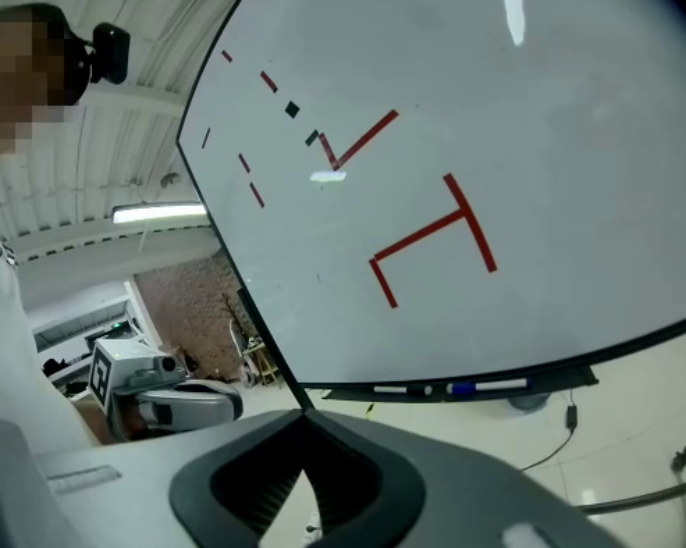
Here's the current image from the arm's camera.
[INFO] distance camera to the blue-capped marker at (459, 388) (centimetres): 26.4
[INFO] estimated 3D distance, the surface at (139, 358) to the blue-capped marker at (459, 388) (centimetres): 41.5
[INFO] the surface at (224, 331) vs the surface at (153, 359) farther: surface at (224, 331)
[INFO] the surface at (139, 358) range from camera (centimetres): 15.1
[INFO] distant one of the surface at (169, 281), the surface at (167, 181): surface at (169, 281)
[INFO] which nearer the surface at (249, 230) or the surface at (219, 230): surface at (249, 230)
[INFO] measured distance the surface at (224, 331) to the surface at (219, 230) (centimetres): 346.4
